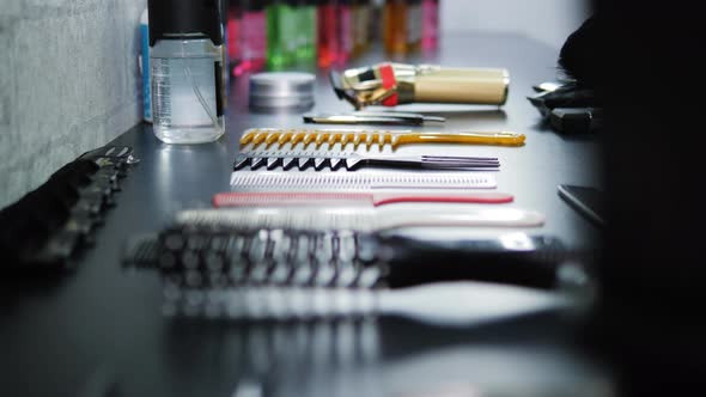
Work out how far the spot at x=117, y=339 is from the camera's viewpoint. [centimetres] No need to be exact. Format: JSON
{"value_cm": 64}
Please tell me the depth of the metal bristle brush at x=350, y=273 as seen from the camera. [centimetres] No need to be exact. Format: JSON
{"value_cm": 67}
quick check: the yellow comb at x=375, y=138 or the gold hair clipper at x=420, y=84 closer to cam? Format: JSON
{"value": "yellow comb"}
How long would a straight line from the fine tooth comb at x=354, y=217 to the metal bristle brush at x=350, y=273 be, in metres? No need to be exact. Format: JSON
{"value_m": 0.08}
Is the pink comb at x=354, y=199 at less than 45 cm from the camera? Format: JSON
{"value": false}
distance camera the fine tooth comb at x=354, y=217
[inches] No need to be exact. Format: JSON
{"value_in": 29}
